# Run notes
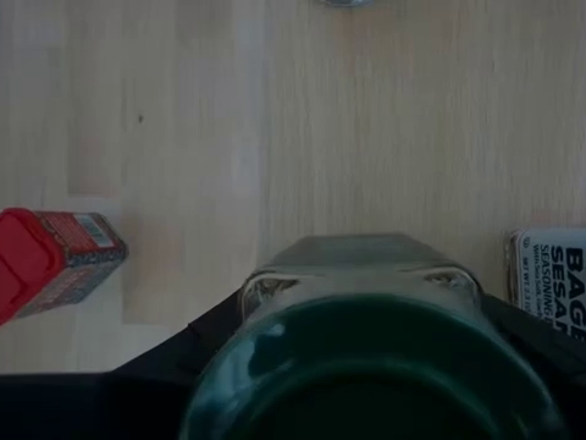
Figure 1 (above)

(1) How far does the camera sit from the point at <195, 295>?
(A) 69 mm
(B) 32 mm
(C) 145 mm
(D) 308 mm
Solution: D
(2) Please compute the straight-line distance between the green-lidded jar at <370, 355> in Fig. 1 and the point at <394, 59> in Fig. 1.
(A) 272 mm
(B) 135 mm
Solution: B
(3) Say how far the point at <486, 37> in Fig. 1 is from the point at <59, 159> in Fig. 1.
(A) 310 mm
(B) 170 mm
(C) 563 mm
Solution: A
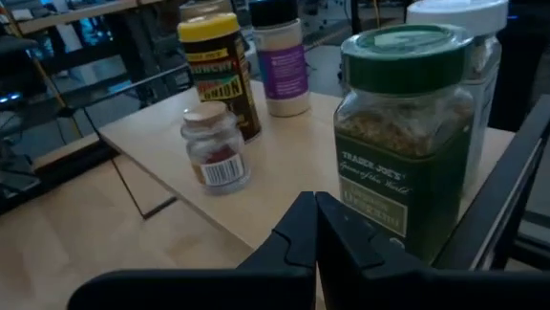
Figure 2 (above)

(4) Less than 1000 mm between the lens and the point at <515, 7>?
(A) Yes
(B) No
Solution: B
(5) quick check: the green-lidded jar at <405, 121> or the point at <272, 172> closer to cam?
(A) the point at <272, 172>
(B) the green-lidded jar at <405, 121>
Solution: B
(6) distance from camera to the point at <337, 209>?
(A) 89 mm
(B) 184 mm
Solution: A
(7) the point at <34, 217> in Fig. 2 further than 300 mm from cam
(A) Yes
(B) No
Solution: A
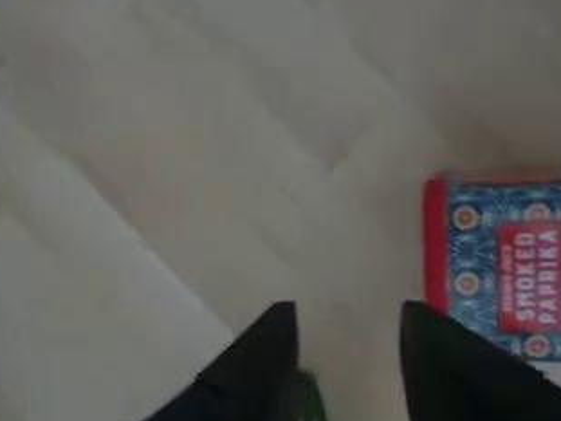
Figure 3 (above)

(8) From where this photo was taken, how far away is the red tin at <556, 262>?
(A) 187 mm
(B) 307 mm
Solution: A
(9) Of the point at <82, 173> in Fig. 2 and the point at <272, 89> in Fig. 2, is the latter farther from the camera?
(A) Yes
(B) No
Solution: B
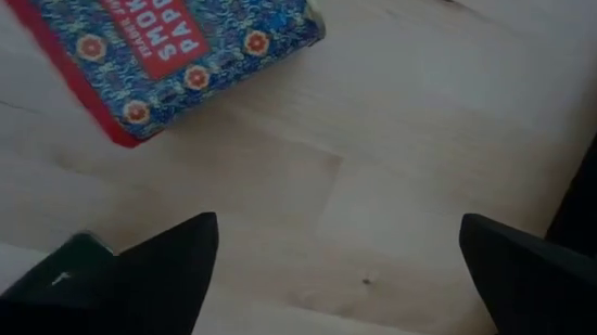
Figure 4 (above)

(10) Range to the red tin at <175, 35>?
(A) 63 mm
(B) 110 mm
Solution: B
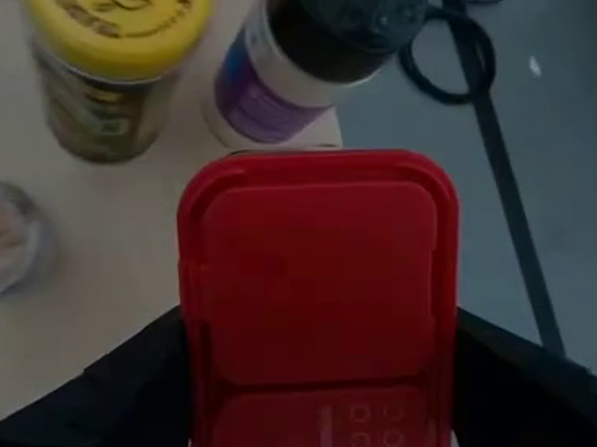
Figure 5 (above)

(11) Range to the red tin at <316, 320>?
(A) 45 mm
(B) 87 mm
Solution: B
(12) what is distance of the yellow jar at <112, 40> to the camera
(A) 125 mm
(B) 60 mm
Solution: A
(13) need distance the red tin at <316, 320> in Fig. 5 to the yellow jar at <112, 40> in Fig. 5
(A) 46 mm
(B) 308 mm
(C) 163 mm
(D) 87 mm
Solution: D
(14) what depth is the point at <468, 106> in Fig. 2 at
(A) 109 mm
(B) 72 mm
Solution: A
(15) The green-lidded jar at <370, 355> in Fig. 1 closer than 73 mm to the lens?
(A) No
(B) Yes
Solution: B
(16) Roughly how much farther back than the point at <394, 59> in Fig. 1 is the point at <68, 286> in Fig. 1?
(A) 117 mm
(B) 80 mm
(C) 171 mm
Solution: A
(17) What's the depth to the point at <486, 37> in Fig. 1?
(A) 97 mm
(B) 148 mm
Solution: B
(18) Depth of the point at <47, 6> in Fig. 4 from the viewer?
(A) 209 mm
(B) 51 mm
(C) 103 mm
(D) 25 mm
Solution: C
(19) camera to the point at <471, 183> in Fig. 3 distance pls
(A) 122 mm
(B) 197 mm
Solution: B
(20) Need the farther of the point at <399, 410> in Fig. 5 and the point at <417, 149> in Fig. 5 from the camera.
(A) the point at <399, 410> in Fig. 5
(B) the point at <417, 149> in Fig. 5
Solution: B
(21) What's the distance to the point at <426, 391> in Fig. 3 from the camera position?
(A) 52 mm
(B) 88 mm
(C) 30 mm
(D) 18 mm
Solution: B
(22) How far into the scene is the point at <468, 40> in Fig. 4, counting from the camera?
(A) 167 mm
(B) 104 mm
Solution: A
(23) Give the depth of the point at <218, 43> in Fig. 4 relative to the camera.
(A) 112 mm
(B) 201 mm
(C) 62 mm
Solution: A
